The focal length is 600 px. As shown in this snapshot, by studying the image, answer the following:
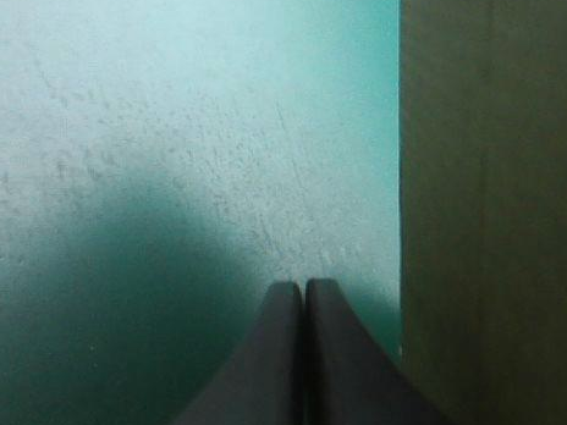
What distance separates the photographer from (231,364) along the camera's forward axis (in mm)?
88

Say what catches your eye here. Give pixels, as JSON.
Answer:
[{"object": "board", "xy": [535, 209]}]

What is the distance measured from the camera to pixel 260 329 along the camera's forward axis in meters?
0.097

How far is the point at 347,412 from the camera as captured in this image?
75 millimetres

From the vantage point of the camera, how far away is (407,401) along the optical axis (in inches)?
3.04

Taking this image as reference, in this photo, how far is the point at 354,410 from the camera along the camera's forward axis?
0.075 metres

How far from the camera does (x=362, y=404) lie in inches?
3.00
